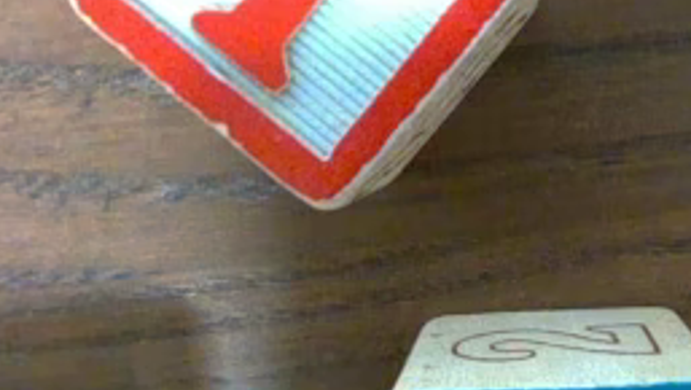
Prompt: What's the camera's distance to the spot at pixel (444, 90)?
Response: 7.7 cm.

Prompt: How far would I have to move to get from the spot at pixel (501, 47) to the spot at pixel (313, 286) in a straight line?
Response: 3.7 cm.

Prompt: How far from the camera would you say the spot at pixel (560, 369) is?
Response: 7.8 cm.

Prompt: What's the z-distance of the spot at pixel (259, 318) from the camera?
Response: 10.9 cm.

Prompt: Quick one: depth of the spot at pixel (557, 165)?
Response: 10.1 cm.

